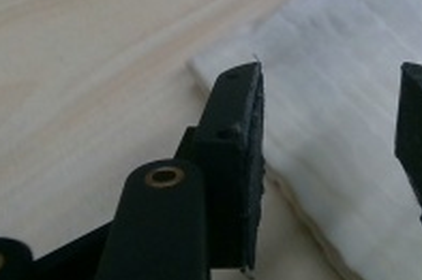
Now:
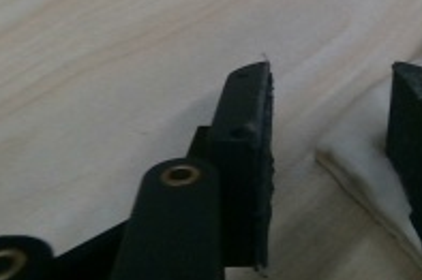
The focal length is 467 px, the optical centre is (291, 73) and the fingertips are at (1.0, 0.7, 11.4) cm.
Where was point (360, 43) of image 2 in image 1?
[235, 4]
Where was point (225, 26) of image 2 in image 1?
out of view
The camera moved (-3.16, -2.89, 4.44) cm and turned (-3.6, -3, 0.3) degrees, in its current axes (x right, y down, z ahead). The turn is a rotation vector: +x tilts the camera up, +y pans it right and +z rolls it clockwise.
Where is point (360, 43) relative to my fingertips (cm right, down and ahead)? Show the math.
Same point in image 1: (235, 4)
Lens distortion: small
Corrected for the turn = (235, 4) rotated by (3.6, 3, -0.3) degrees = (259, -26)
Shift in x = 259 - 360 = -101 px
Pixels from centre = 259 - 291 = -32 px
Depth = (focal length * move right - pixels from centre * move ahead) / shift = (467 * (-3.16) - (-32) * 4.44) / (-101) = (-1475.72 - (-142.08)) / (-101) = -1333.64 / (-101) = 13.2 cm
Right of the camera = (x - centre x) * depth / focal length = (360 - 291) * 13.2 / 467 = 2.0 cm
Down from the camera = (y - centre y) * depth / focal length = (43 - 73) * 13.2 / 467 = -0.8 cm
From the fingertips = (right, down, depth) - fingertips = (2.0, -0.8, 13.2) - (1.0, 0.7, 11.4) = (1.0, -1.5, 1.8) cm
Would closing now pinch that exact spot? no
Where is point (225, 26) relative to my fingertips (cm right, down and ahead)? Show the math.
Same point in image 1: out of view, so can't triangulate
Estimated depth: about 13.0 cm
Right of the camera = (x - centre x) * depth / focal length = (225 - 291) * 13.0 / 467 = -1.8 cm
Down from the camera = (y - centre y) * depth / focal length = (26 - 73) * 13.0 / 467 = -1.3 cm
From the fingertips = (right, down, depth) - fingertips = (-1.8, -1.3, 13.0) - (1.0, 0.7, 11.4) = (-2.8, -2.0, 1.6) cm
Would closing now pinch that exact spot? no
